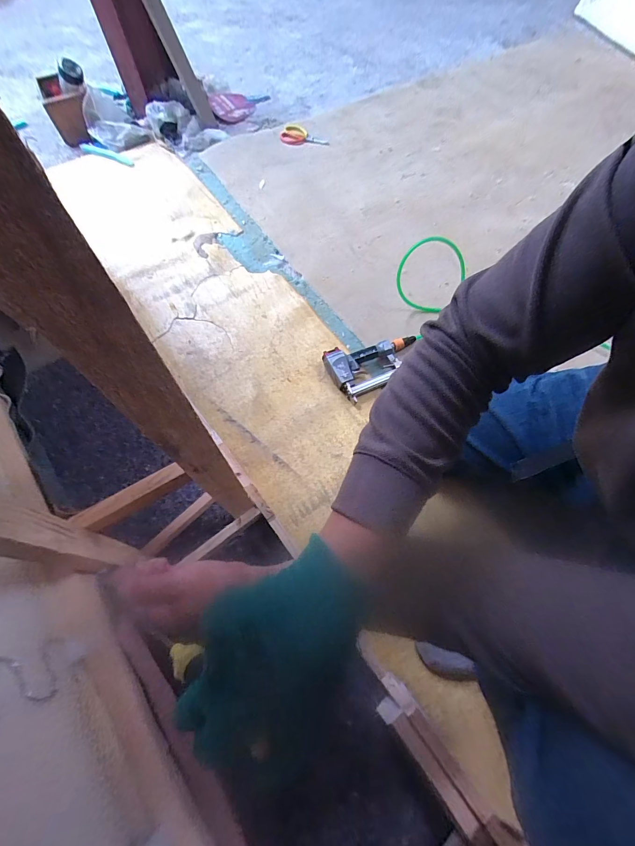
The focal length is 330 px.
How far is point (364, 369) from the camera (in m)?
0.808
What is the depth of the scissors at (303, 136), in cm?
129.4
